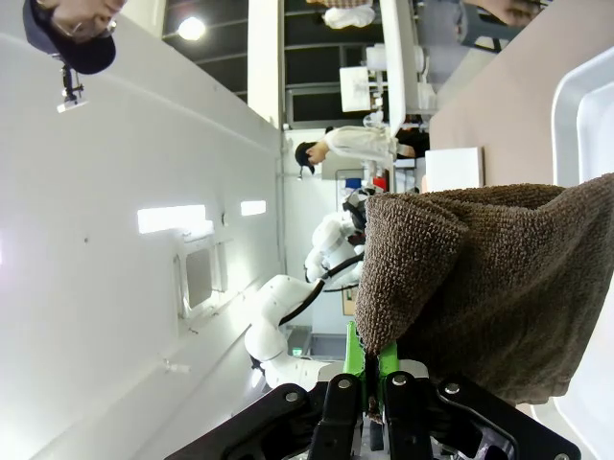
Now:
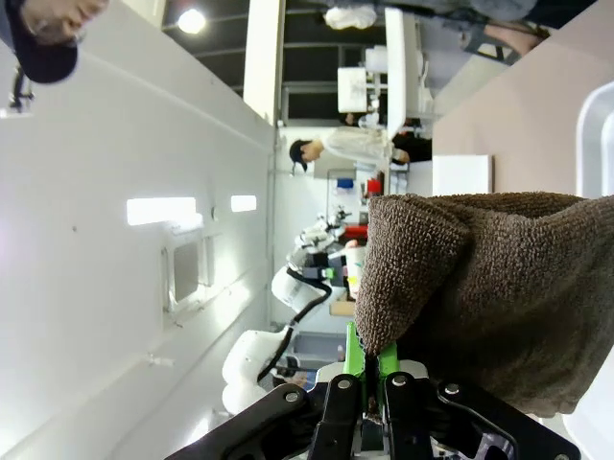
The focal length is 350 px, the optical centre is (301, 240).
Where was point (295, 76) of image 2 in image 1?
[298, 78]
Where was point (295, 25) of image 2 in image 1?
[294, 27]
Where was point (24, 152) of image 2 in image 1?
[32, 168]
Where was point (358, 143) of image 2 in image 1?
[362, 141]
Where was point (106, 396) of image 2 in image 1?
[123, 403]
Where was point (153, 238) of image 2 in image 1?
[165, 245]
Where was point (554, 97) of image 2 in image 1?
[533, 86]
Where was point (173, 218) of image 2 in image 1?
[183, 226]
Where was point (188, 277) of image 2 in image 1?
[201, 283]
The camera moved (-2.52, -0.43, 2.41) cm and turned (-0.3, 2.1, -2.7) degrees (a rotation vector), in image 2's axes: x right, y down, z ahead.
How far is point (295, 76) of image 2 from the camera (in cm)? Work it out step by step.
Match in image 1: (298, 78)
Lens distortion: too large to triangulate
Depth ≈ 556.7 cm
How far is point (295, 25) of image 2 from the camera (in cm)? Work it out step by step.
Match in image 1: (294, 27)
Lens distortion: too large to triangulate
Depth ≈ 524.5 cm
